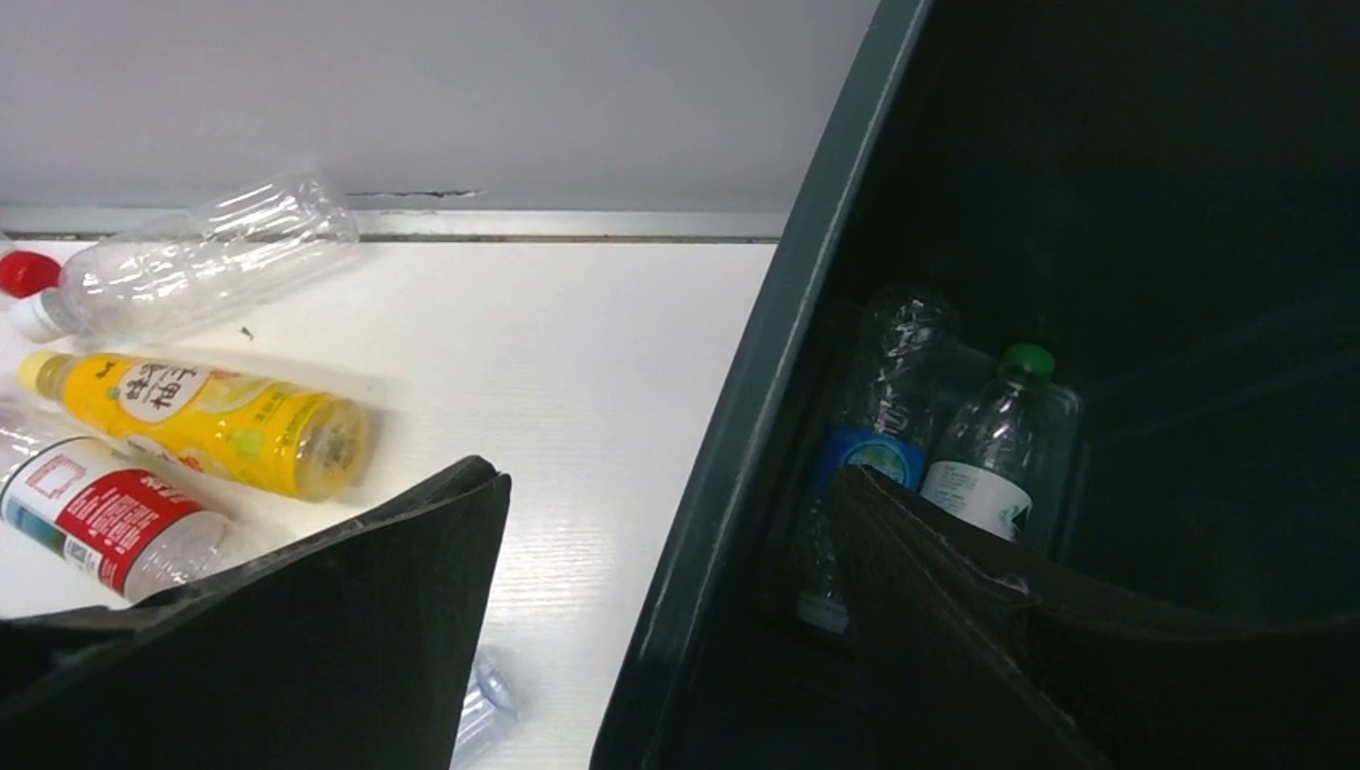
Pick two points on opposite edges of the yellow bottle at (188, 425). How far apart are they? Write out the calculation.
Physical size: about 5.8 cm
Endpoints: (179, 462), (204, 368)
Size in pixels = sqrt((204 - 179)^2 + (462 - 368)^2) = 97 px
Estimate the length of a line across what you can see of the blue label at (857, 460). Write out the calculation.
Physical size: about 6.7 cm
Endpoints: (818, 460), (922, 460)
Size in pixels = 922 - 818 = 104 px
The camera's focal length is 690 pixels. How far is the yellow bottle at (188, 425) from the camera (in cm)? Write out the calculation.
Depth = focal length * physical size / size in pixels = 690 * 5.8 / 97 = 41.3 cm
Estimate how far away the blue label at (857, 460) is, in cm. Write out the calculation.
Depth = focal length * physical size / size in pixels = 690 * 6.7 / 104 = 44.5 cm
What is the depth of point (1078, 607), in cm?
6.8
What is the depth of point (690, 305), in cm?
50.7
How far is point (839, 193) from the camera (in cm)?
15.9
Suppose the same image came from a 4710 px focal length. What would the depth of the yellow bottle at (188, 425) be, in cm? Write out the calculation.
Depth = focal length * physical size / size in pixels = 4710 * 5.8 / 97 = 281.6 cm
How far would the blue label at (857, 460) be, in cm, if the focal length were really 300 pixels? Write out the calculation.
Depth = focal length * physical size / size in pixels = 300 * 6.7 / 104 = 19.3 cm
